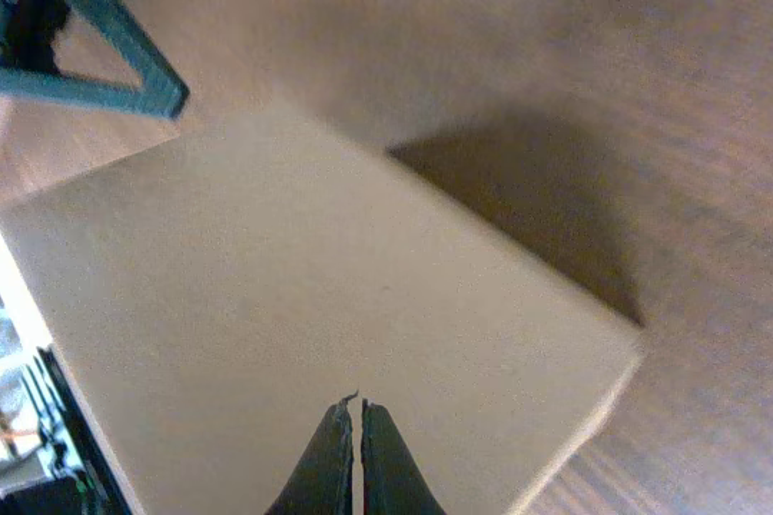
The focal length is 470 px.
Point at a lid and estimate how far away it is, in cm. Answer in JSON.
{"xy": [276, 272], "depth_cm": 16.8}
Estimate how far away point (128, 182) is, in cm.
19.7
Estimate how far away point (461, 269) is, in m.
0.17
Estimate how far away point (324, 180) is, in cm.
20.4
